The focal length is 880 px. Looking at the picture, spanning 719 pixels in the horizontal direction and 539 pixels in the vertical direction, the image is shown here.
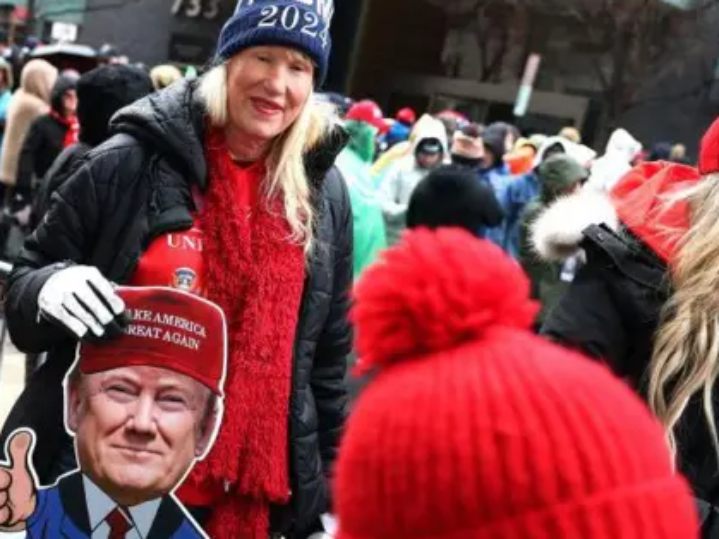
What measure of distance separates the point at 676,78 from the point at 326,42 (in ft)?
60.9

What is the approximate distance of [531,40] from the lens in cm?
1992

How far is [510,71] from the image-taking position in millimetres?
20474

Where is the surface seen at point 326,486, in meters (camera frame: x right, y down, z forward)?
(-0.08, 0.51, 2.08)

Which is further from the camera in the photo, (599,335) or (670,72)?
(670,72)

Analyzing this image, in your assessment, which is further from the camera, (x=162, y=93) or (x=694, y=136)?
(x=694, y=136)

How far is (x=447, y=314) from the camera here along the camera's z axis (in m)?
1.08

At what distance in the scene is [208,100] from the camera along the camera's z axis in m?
1.99

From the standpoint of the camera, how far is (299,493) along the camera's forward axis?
200 cm

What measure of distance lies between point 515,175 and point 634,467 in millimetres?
6798

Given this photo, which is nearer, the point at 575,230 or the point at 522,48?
the point at 575,230

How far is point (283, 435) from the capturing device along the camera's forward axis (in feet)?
6.40

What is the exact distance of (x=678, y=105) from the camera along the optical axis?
19181mm

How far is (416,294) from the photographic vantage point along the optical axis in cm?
109

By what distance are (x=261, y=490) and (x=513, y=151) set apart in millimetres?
6848

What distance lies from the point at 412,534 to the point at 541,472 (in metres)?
0.18

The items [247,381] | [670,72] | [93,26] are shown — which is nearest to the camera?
[247,381]

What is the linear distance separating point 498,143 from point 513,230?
1.25 meters

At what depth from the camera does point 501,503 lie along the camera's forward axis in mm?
1020

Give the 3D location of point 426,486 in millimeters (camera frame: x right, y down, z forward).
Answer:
(78, 254, 1034)

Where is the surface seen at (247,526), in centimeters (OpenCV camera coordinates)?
(-24, 56, 190)

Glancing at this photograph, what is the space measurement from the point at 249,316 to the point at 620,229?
924mm

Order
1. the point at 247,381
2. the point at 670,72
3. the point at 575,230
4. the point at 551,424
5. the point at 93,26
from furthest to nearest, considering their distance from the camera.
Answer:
the point at 93,26 → the point at 670,72 → the point at 575,230 → the point at 247,381 → the point at 551,424
